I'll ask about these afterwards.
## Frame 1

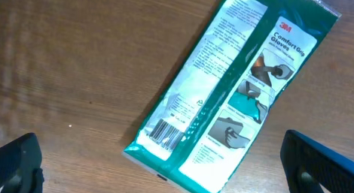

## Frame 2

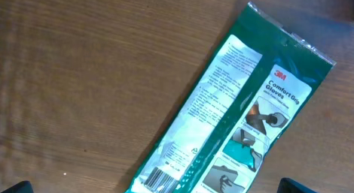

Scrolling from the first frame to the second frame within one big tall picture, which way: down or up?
Up
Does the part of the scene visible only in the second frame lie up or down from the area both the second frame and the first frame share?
Up
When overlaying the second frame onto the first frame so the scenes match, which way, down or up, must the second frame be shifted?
Up
